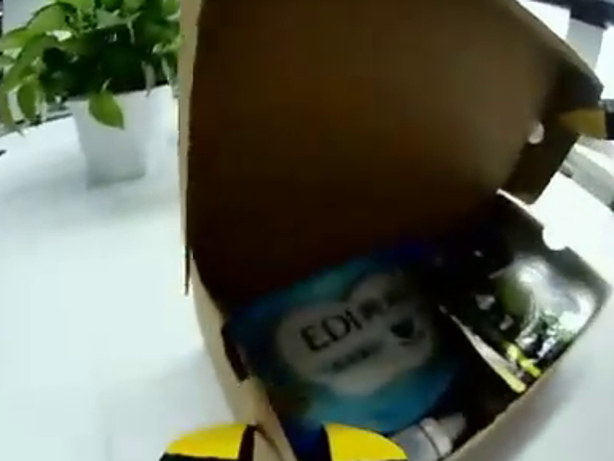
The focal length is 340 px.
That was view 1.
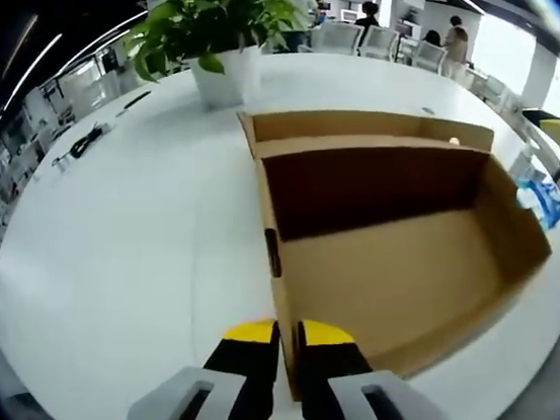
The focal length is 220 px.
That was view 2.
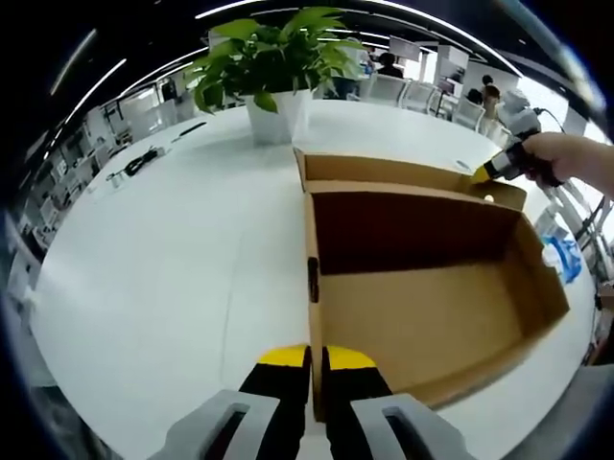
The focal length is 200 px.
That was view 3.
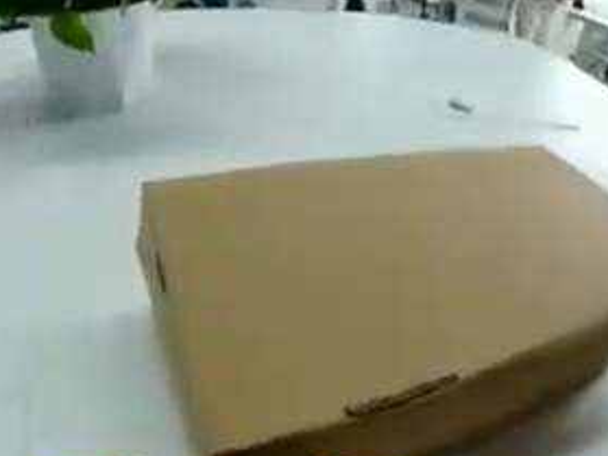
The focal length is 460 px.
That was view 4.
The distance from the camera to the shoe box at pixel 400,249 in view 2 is 185 millimetres.
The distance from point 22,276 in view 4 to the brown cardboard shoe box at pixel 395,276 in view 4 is 255 millimetres.
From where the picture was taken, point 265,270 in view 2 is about 198 millimetres away.
